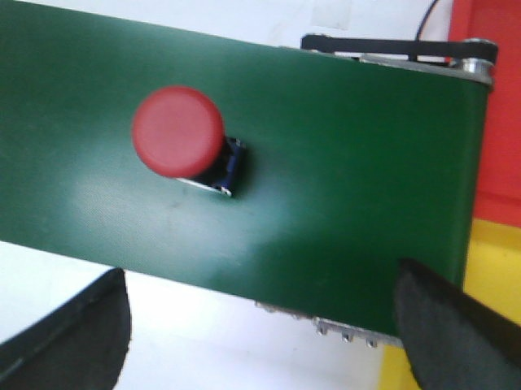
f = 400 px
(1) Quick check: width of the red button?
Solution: The real width of the red button is roughly 34 mm.
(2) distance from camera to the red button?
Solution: The range from the camera to the red button is 146 mm.
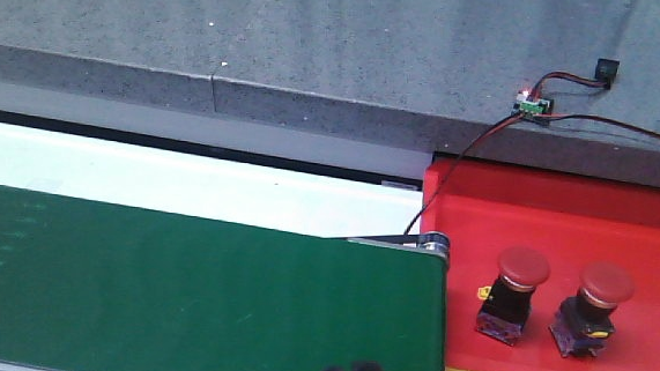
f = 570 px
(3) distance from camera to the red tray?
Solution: The range from the camera to the red tray is 582 mm.
